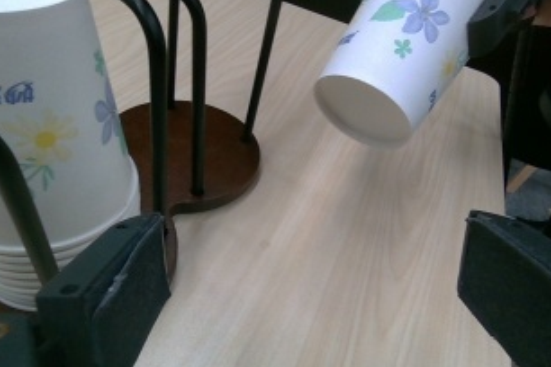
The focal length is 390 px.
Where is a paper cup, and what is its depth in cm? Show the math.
Pixel: (398, 60)
Endpoints: (348, 25), (448, 82)
Apparent span = √((448 - 348)² + (82 - 25)²) = 115 px
Actual span ≈ 5.4 cm
Depth = focal length · actual span / apparent span = 390 · 5.4 / 115 = 18.3 cm
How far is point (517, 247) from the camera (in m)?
0.07
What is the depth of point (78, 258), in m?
0.07
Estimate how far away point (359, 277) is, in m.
0.23
